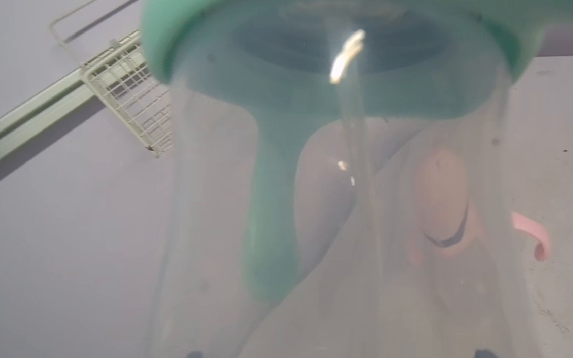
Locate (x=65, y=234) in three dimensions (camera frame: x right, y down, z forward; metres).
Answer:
(-0.262, 0.062, 0.470)

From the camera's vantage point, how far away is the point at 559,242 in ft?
1.180

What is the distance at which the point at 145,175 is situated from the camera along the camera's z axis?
491 millimetres

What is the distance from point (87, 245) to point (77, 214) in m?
0.041

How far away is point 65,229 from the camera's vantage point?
18.46 inches

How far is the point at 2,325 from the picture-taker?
18.39 inches

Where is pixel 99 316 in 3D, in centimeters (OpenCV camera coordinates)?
(-24.2, 17.1, 51.0)

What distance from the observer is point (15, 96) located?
41.1 cm

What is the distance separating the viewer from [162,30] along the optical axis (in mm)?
74

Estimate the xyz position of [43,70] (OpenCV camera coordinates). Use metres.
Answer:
(-0.255, -0.109, 0.414)

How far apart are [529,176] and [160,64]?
1.719 ft

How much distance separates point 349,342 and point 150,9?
0.194 metres

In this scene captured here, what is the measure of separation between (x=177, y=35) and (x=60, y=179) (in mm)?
449

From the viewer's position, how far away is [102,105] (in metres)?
0.452

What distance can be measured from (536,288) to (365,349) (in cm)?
26.8

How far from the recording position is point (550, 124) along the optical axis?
48.6 cm

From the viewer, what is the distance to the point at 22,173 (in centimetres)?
43.7

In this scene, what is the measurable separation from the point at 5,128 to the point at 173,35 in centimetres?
42.3
